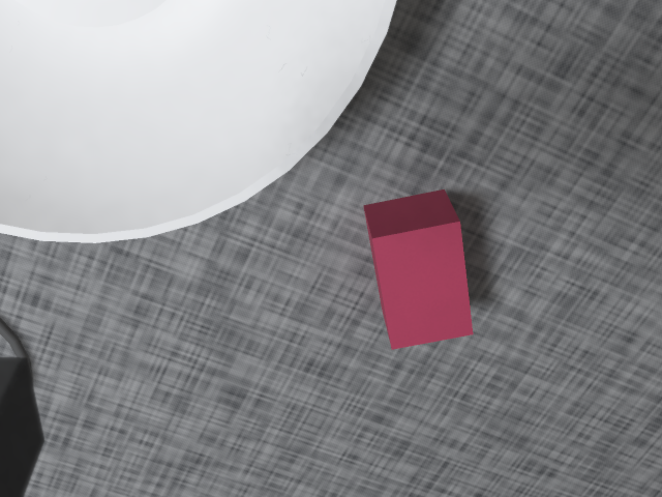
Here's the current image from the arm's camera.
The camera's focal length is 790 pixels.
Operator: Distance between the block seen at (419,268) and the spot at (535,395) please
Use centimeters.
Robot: About 10.0 cm, straight-line.
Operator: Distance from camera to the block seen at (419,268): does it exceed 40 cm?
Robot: Nope.
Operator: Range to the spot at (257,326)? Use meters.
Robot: Close to 0.309 m.
